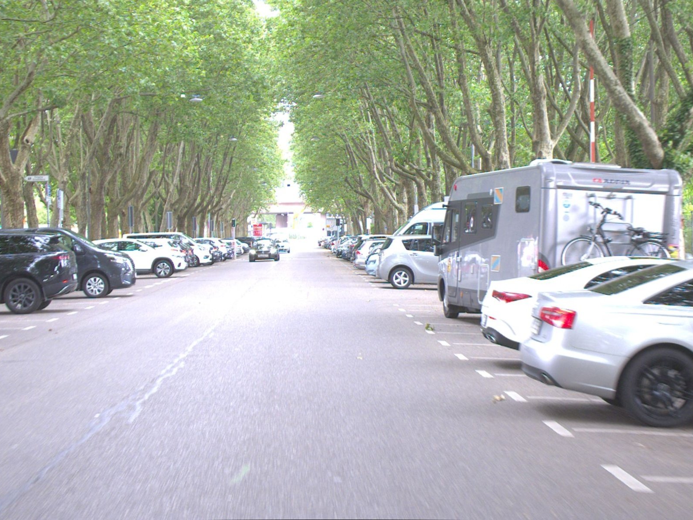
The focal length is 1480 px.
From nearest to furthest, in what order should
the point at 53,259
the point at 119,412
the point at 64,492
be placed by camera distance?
the point at 64,492 → the point at 119,412 → the point at 53,259

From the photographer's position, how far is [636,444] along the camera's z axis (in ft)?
37.6

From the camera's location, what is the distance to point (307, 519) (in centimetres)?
819

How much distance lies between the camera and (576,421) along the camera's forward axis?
12.8 metres

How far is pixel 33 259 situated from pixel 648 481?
24150 mm

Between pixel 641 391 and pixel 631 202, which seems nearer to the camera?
pixel 641 391

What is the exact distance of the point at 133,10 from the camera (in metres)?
46.8

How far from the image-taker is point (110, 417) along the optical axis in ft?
42.4

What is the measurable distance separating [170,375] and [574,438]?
20.9ft

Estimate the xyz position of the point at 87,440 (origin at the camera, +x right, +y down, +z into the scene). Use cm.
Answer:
(-197, 136, 1128)

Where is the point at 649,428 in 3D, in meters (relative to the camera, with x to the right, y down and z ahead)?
(2.57, 1.42, 12.64)

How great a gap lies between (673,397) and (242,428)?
358 centimetres

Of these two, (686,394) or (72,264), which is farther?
(72,264)

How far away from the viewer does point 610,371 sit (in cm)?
1235

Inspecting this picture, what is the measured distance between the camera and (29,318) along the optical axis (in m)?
29.8

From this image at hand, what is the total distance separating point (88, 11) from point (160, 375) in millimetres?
29188

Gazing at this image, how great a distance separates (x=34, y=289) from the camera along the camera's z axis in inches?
1268

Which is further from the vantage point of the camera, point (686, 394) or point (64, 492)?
point (686, 394)

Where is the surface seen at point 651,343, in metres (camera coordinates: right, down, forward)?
(2.53, 0.69, 12.35)

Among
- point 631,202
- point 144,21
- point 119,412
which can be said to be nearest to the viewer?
point 119,412

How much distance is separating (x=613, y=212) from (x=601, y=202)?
0.24m

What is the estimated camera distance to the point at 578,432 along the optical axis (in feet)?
39.6

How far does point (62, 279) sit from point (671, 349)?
21602mm
